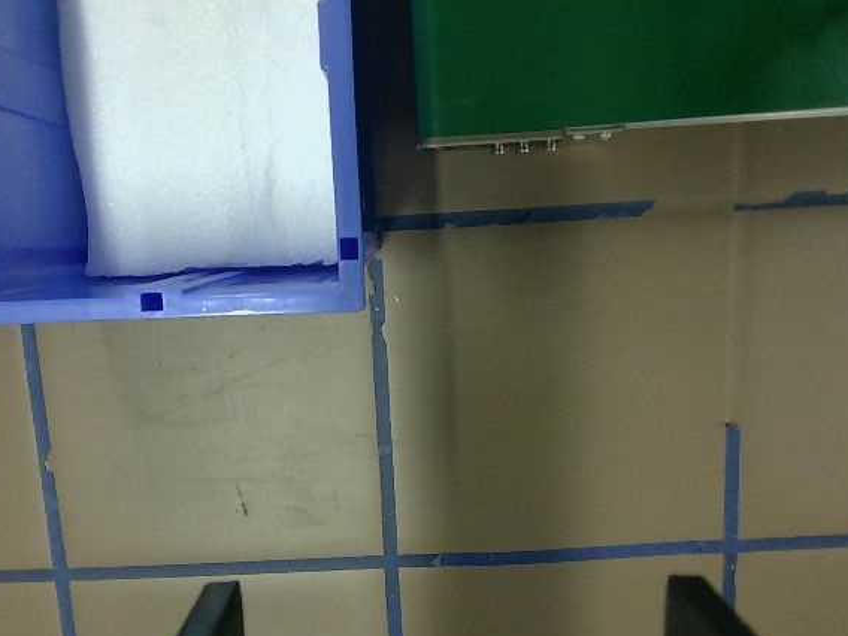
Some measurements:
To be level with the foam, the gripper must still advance 0.277 meters.
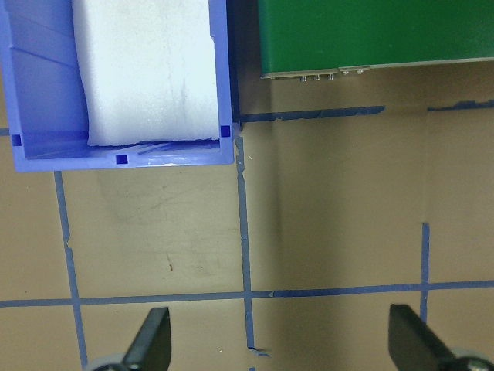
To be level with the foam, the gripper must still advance 0.271 meters.
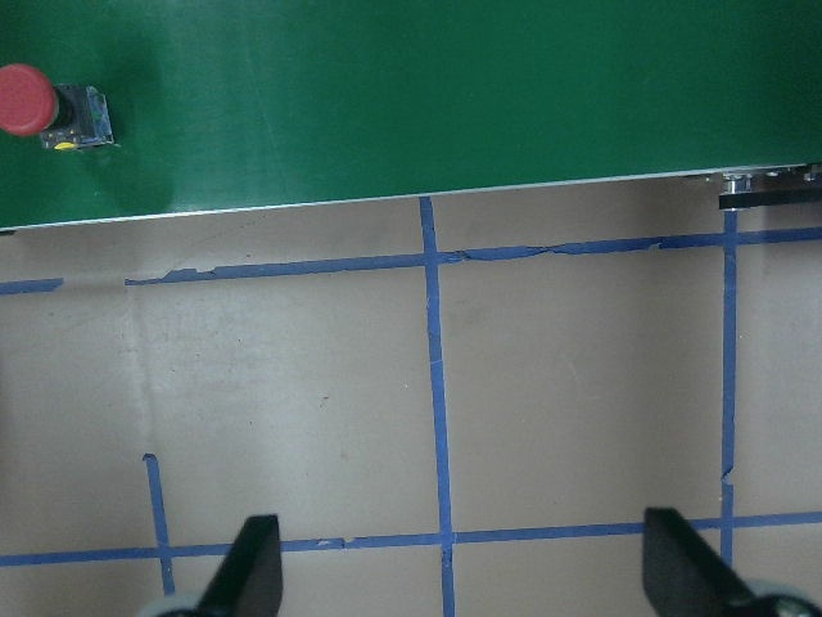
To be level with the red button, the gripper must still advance 0.197 meters.
